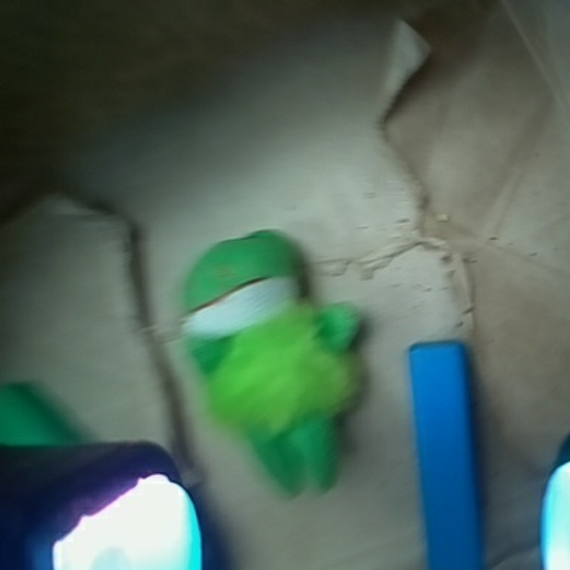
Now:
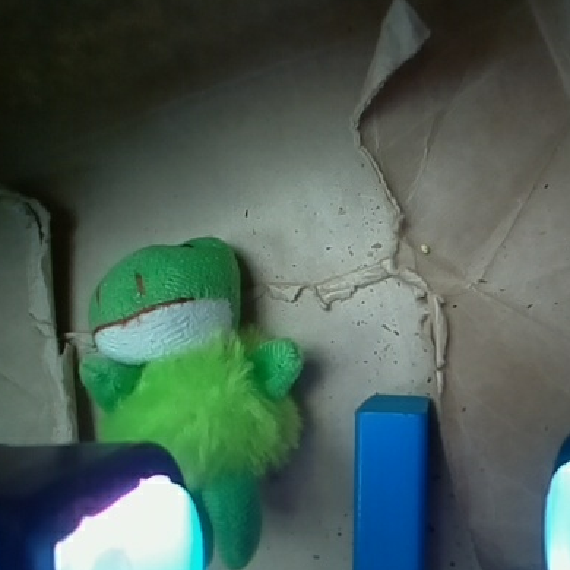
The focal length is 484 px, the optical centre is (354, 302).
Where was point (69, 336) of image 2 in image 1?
[152, 329]
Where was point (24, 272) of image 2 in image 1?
[106, 279]
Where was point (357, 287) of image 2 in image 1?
[392, 256]
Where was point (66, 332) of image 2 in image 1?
[149, 326]
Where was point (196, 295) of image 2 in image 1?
[266, 276]
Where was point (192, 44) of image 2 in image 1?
[229, 72]
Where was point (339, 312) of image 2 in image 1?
[380, 278]
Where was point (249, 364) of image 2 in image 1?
[317, 325]
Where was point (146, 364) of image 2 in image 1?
[235, 335]
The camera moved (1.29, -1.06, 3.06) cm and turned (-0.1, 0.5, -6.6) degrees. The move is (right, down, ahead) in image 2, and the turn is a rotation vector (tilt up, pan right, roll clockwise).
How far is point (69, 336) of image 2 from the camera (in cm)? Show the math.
Match in image 1: (152, 329)
Lens distortion: too large to triangulate
Depth by eye: about 15.3 cm
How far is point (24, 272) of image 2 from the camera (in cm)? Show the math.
Match in image 1: (106, 279)
Lens distortion: too large to triangulate
Depth by eye: about 15.6 cm
